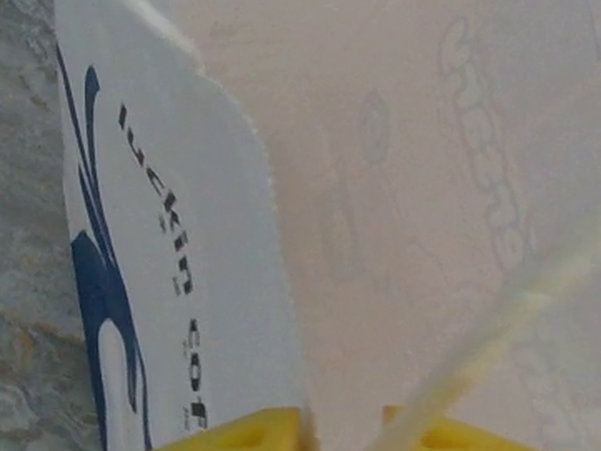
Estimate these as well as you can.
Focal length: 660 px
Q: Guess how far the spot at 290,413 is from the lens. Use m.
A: 0.087 metres
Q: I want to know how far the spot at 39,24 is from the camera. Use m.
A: 0.394 metres
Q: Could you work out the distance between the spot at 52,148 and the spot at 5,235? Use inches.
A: 2.2 inches
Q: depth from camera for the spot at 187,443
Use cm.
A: 7.9 centimetres
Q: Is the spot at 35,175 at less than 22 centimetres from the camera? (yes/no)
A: No
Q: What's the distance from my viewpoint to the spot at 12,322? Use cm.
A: 35.3 centimetres
